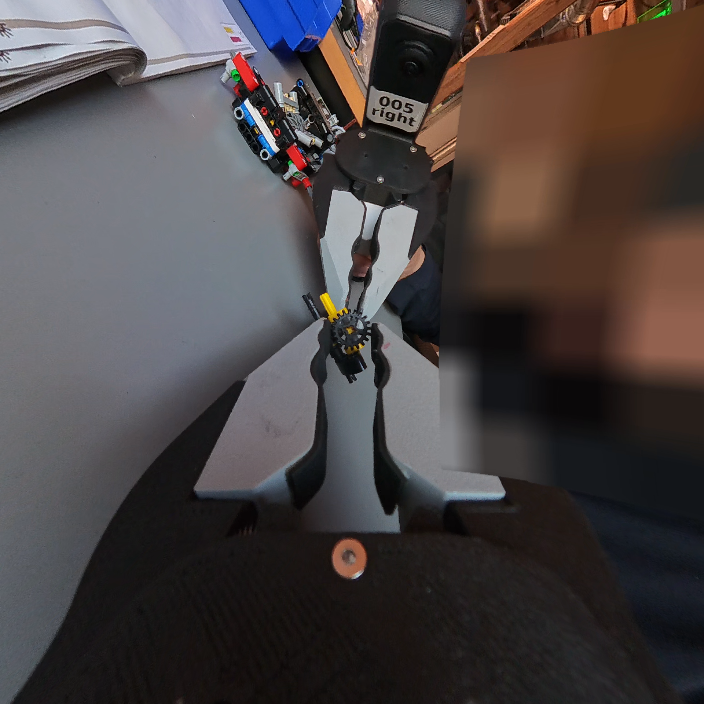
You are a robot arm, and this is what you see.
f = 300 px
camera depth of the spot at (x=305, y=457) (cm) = 7.1
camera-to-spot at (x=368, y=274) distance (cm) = 19.7
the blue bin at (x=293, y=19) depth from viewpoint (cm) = 36.6
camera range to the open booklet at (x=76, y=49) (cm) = 10.4
